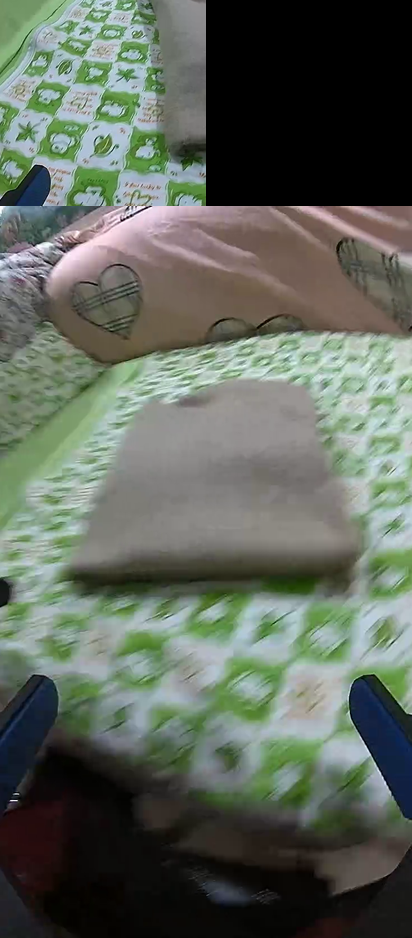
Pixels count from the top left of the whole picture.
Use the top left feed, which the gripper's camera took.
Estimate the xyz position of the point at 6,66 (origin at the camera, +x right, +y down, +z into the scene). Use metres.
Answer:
(-0.143, -0.052, 0.298)

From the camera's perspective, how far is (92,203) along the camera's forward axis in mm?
179

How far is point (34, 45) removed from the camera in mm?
321

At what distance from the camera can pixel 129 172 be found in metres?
0.197

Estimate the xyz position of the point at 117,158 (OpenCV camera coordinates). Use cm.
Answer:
(1.3, 5.3, 20.6)

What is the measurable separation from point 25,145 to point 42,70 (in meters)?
0.115

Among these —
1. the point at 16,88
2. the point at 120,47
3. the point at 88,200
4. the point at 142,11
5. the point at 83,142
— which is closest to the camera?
the point at 88,200

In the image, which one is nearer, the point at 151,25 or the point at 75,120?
the point at 75,120

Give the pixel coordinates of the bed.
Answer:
(82, 115)

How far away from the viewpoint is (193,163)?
193mm

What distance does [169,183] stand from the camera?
18.5 cm

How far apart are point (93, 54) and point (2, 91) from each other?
5.42 inches

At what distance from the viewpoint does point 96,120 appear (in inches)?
9.32

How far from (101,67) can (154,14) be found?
179 millimetres

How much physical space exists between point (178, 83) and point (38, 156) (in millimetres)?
159

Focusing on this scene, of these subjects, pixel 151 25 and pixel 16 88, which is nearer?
pixel 16 88

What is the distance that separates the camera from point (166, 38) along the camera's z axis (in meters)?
0.268

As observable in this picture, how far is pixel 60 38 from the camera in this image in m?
0.328
